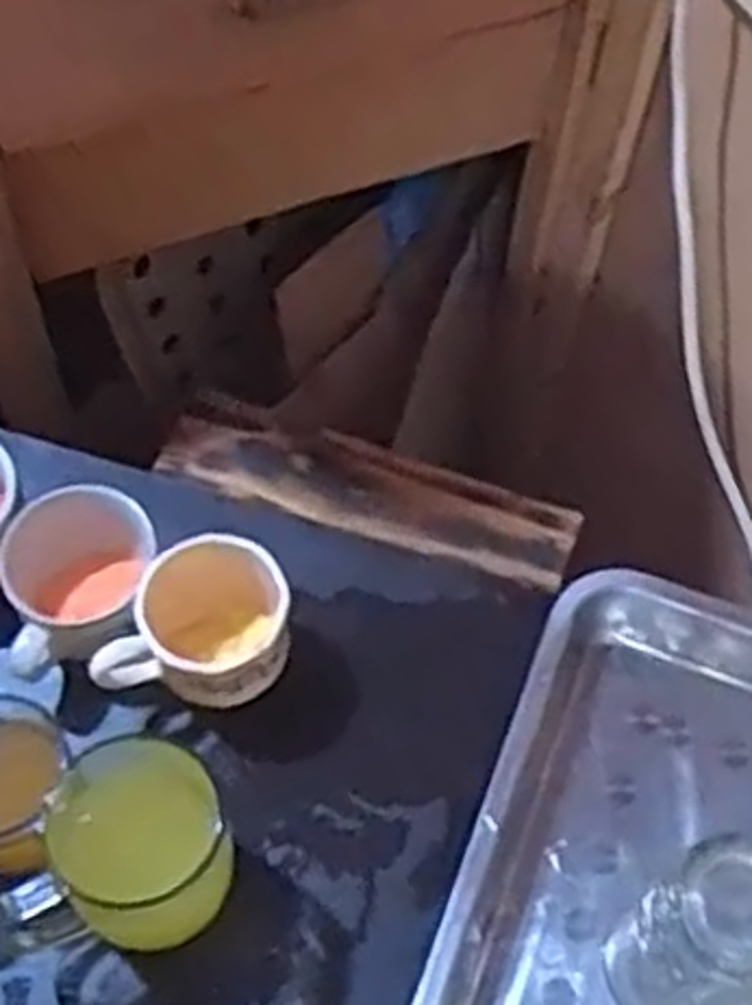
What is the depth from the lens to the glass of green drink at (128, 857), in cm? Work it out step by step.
Edge pixels: (139, 736), (139, 952)
Real span across the line of sight ~ 10.2 cm
Span in the image = 952 - 736 = 216 px
Focal length ~ 1310 px
Distance from the camera = focal length * real span / span in the image = 1310 * 10.2 / 216 = 61.9 cm
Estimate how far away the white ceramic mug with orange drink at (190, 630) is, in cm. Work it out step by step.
Edge pixels: (88, 662), (287, 662)
Real span across the line of sight ~ 10.7 cm
Span in the image = 287 - 88 = 199 px
Distance from the camera = focal length * real span / span in the image = 1310 * 10.7 / 199 = 70.4 cm
